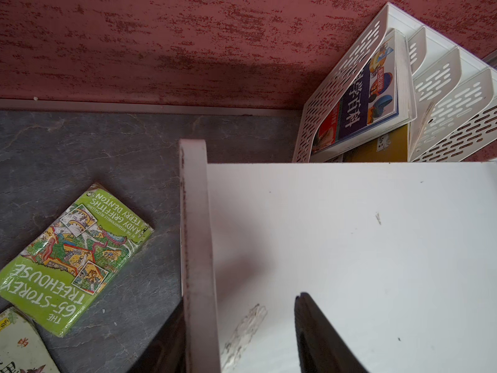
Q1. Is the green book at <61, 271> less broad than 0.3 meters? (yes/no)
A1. Yes

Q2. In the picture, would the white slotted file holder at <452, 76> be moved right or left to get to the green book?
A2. left

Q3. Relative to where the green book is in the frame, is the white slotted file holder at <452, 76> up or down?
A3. up

